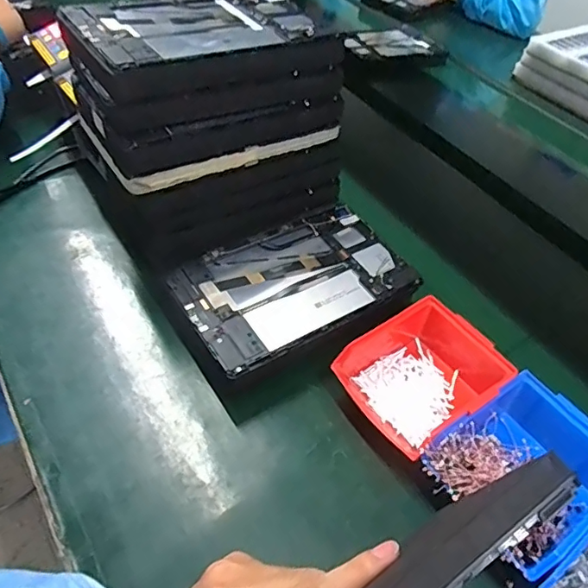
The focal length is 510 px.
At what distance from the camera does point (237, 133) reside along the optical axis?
1.692 feet

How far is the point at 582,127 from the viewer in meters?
1.010

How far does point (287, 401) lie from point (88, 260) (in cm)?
29.5

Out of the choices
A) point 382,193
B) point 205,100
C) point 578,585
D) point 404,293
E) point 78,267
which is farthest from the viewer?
point 382,193

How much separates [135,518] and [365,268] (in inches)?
12.82

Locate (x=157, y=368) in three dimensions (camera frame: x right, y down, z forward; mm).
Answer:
(-136, 75, 527)

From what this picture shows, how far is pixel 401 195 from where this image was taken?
1004mm

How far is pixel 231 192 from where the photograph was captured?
1.849 feet

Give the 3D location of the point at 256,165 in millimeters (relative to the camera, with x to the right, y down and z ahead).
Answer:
(-39, -139, 557)

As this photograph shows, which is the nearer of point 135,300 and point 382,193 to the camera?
point 135,300

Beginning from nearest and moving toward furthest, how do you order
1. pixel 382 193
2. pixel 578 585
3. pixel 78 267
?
pixel 578 585, pixel 78 267, pixel 382 193

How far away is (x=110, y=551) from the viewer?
415 millimetres

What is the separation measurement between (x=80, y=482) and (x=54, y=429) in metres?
0.059

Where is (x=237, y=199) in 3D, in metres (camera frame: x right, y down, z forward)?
(-0.061, -0.106, 0.574)

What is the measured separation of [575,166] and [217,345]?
956 mm

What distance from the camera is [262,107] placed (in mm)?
515

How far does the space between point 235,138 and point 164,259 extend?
16.0 cm

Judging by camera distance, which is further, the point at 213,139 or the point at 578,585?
the point at 213,139

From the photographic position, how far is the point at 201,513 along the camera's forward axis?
431 mm

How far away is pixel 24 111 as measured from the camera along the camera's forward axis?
2.667 ft

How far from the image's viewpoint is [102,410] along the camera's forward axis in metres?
0.491

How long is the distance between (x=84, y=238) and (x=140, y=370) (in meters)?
0.209

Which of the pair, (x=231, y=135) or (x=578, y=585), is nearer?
(x=578, y=585)
